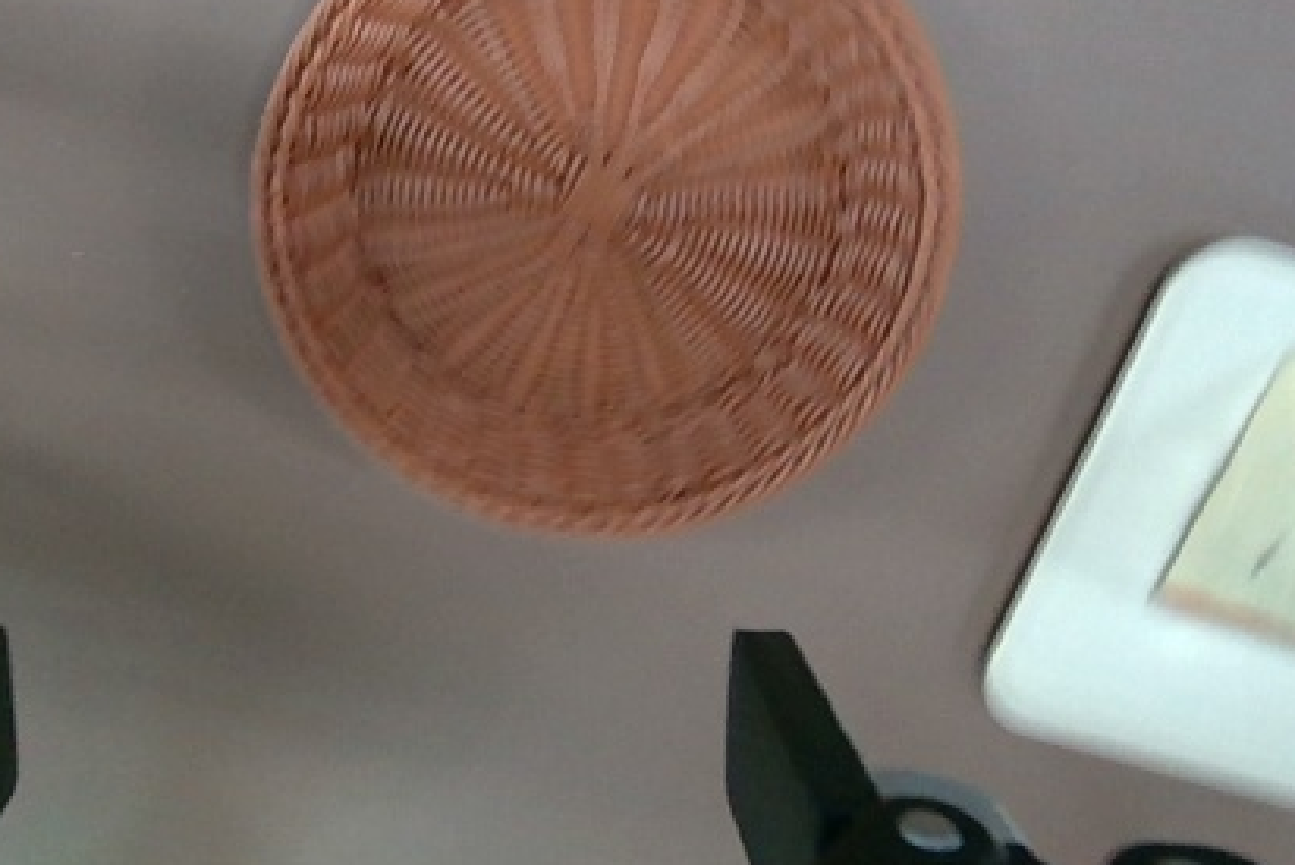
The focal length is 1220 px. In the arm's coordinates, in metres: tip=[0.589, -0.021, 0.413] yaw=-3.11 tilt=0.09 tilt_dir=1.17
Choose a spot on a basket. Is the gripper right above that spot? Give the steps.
Basket: at (605, 171)
Where the gripper would land: (469, 159)
Gap right in the image ≈ 0.061 m
Gap up in the image ≈ -0.006 m
Image right, in the arm's axes = (cos(yaw), sin(yaw)) = (cos(-3.11), sin(-3.11)) = (-1.000, -0.032)
Image up, in the arm's axes = (-sin(yaw), cos(yaw)) = (0.032, -1.000)
Move = gap right × image right + gap up × image up = 0.061 × (-1.000, -0.032) + (-0.006) × (0.032, -1.000) = (-0.061, 0.004) m
New position = tip + move = (0.589, -0.021) + (-0.061, 0.004) = (0.528, -0.017) m
Length of the move = √((-0.061)² + 0.004²) = 0.061 m
Lined up (within 0.02 m)? 0.061 ≥ 0.02, so no
